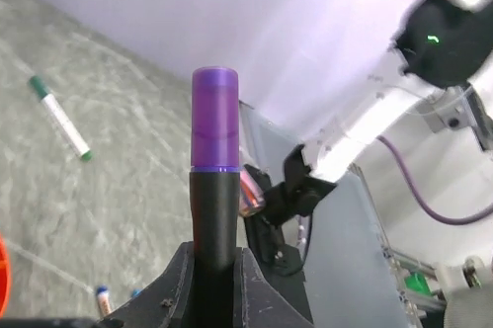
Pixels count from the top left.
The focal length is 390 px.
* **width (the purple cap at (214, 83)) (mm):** 15
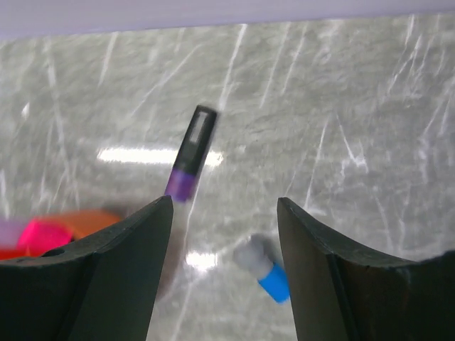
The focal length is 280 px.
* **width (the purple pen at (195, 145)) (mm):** 29
